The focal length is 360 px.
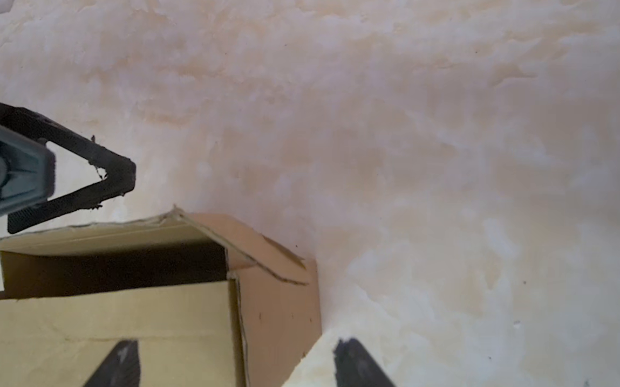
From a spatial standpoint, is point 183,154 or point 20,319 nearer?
point 20,319

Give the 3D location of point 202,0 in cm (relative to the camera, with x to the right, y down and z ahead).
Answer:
(-11.5, -19.3, 35.6)

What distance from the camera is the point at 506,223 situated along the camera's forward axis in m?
0.272

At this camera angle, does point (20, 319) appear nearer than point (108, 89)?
Yes

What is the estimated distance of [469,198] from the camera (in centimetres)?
27.9

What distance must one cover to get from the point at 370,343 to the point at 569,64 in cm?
22.3

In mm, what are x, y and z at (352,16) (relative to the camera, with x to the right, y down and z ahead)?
(35, -145, 318)

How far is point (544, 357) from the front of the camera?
0.847 ft

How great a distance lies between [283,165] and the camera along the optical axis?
309 millimetres

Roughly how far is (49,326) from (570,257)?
0.296 m

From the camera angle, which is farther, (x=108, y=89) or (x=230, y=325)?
(x=108, y=89)

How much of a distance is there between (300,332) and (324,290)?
0.067 metres

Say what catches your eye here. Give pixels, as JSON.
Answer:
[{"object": "box", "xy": [111, 333]}]

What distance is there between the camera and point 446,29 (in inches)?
11.80

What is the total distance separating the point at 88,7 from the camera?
0.395 meters

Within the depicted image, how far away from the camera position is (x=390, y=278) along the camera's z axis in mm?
280

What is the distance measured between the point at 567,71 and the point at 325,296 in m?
0.219

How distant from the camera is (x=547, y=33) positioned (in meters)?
0.285
